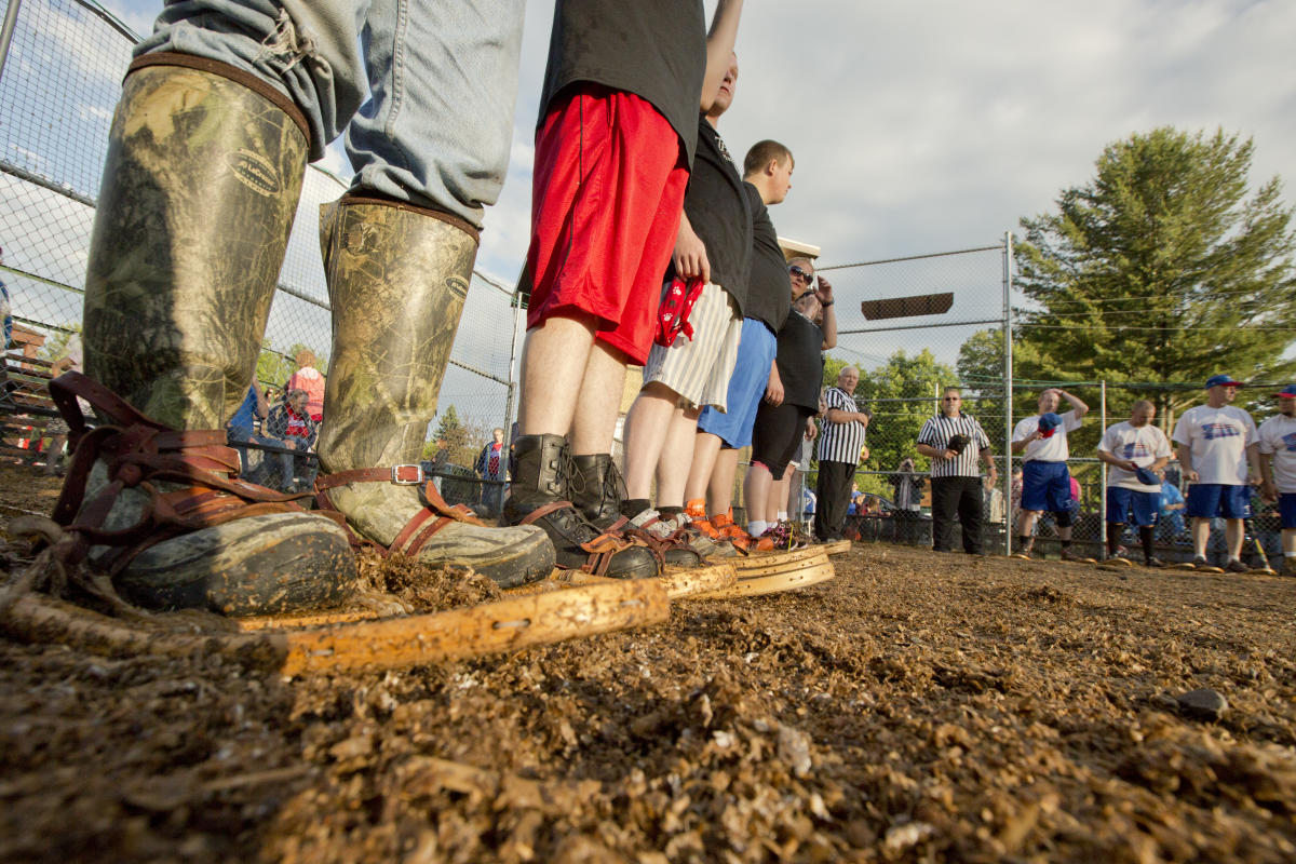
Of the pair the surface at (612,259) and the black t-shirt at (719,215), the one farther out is the black t-shirt at (719,215).
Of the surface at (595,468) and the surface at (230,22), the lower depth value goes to the surface at (230,22).
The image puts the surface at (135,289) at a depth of 4 ft.
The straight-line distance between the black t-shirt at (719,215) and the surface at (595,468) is 4 ft.
